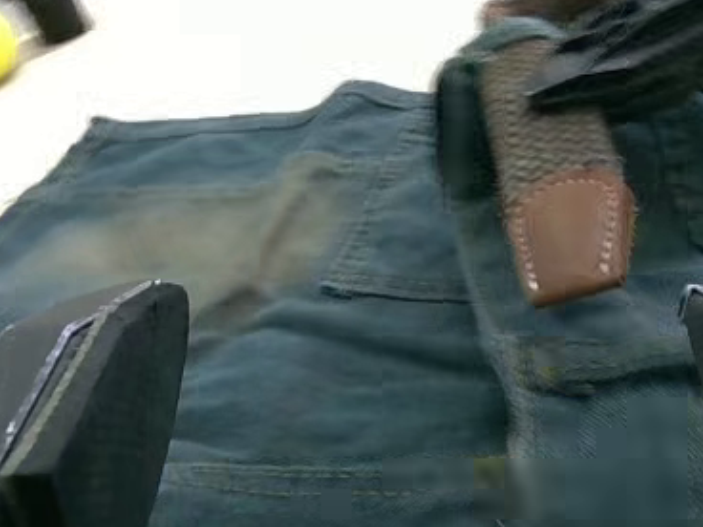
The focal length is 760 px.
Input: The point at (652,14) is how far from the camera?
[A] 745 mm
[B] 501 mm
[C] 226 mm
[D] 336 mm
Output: C
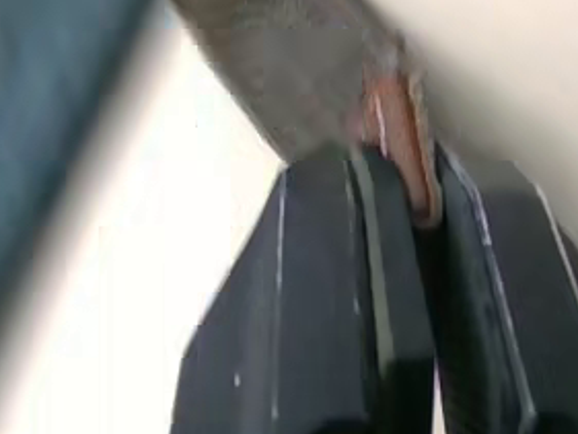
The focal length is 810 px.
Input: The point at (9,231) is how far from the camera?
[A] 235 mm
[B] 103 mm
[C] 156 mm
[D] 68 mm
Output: A
